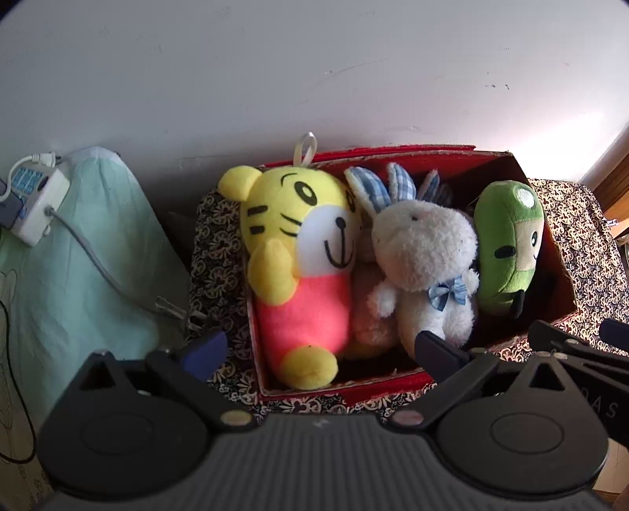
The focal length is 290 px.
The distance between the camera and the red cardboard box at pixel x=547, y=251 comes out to 24 centimeters.
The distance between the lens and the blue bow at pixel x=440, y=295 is 21 centimeters.
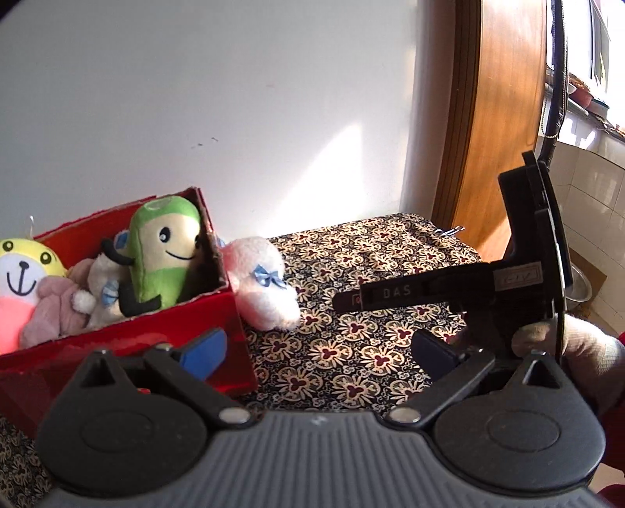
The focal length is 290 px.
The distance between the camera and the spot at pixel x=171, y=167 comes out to 37 centimeters.
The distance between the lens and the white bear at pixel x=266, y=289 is 31 centimeters.
